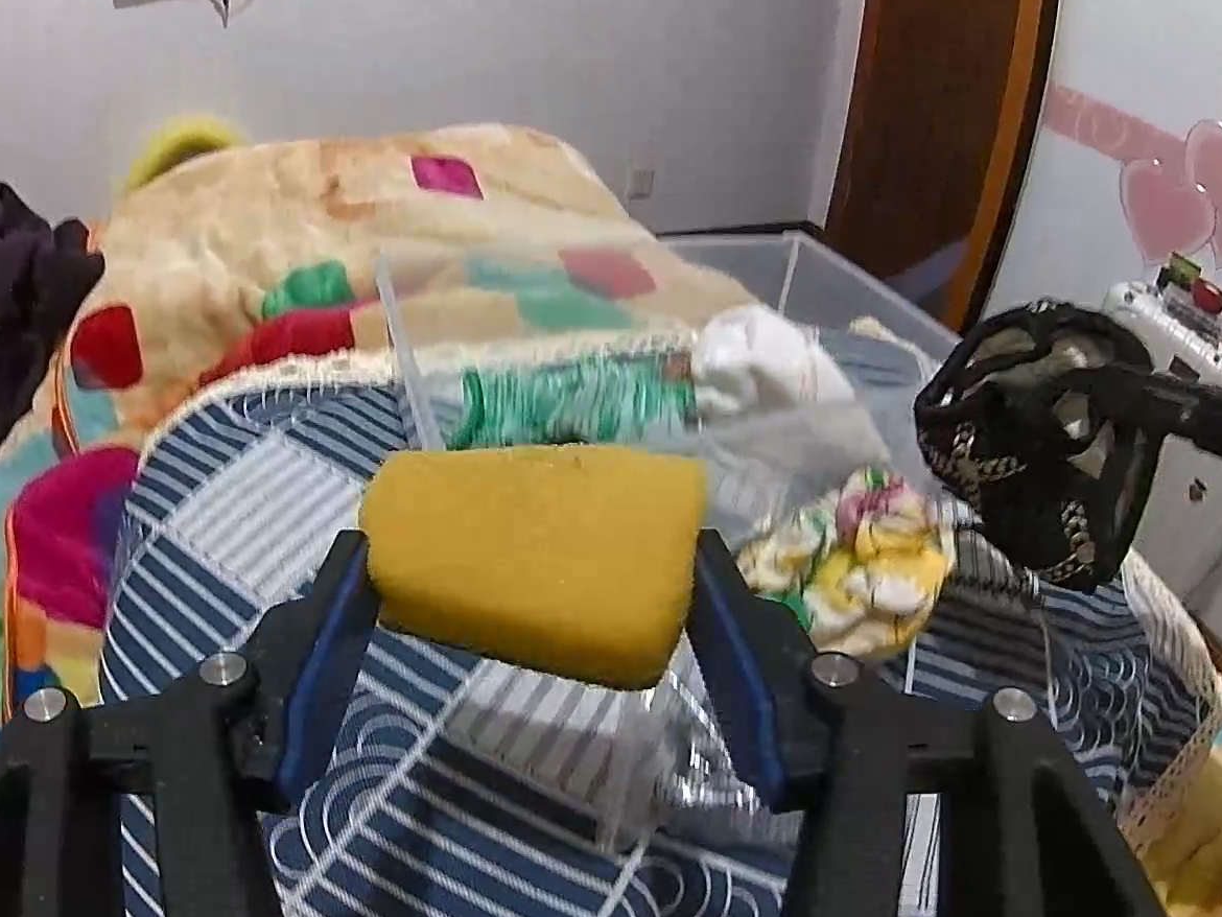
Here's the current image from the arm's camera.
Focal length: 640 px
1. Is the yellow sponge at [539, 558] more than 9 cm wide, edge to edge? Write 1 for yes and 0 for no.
0
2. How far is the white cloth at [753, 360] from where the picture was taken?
28.4 cm
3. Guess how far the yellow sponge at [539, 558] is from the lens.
9.9 cm
